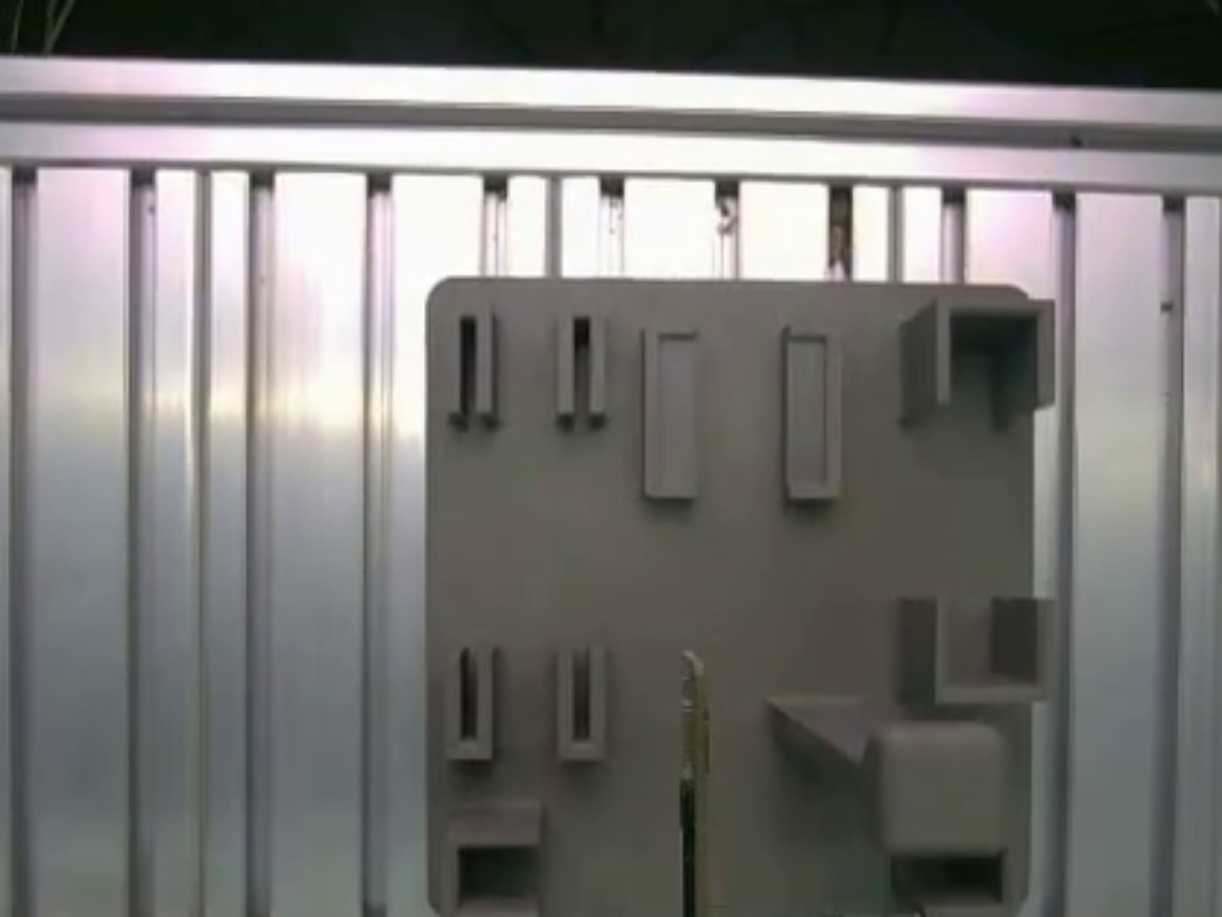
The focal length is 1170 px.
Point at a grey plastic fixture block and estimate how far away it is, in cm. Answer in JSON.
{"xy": [766, 479], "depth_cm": 39.3}
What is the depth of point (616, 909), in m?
0.397
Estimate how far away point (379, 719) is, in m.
0.398
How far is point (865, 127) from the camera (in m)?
0.405
